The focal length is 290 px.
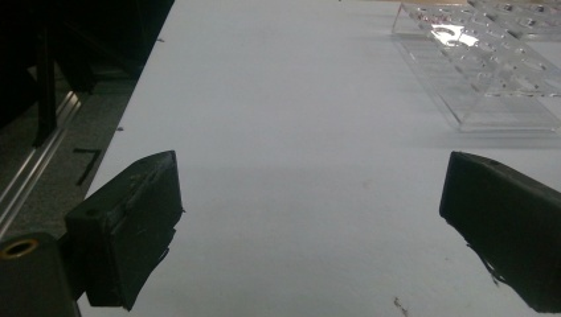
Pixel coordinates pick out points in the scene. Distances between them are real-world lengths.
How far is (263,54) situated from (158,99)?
106 mm

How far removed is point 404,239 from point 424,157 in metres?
0.066

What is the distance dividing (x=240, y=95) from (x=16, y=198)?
96.6cm

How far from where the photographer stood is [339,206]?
158 mm

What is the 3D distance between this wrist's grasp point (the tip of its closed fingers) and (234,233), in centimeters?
5.7

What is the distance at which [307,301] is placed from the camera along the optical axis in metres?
0.124

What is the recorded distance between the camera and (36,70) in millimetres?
943

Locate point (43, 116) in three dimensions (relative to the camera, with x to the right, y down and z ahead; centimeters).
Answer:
(-80.5, -14.2, 96.6)

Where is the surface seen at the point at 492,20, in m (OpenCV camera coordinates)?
(0.134, -0.087, 0.179)

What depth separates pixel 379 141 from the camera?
0.195 m

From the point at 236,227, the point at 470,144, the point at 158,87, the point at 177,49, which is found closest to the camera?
the point at 236,227

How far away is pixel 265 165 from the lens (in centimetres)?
17.4

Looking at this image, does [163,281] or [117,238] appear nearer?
[117,238]

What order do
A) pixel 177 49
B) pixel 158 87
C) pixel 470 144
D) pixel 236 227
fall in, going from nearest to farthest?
pixel 236 227, pixel 470 144, pixel 158 87, pixel 177 49

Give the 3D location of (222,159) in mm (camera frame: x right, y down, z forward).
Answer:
(-35, 0, 176)

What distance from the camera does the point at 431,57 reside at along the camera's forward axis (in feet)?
0.924

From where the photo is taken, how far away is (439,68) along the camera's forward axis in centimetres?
26.8

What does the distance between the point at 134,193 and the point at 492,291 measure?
15.7cm

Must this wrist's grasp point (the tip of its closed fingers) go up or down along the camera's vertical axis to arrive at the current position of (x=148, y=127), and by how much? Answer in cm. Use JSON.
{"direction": "up", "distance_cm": 2.3}

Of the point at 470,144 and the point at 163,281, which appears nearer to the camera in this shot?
the point at 163,281

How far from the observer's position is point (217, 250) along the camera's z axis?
137mm

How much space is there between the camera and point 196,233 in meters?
0.142

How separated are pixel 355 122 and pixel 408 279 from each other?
112 mm

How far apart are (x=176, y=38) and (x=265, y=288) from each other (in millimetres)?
247

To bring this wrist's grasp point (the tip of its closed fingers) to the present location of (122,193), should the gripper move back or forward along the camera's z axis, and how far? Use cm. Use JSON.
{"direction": "back", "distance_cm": 4.5}

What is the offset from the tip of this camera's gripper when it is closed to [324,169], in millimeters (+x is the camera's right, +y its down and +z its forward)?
(17, 5, 64)

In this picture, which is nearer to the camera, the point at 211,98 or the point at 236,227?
the point at 236,227
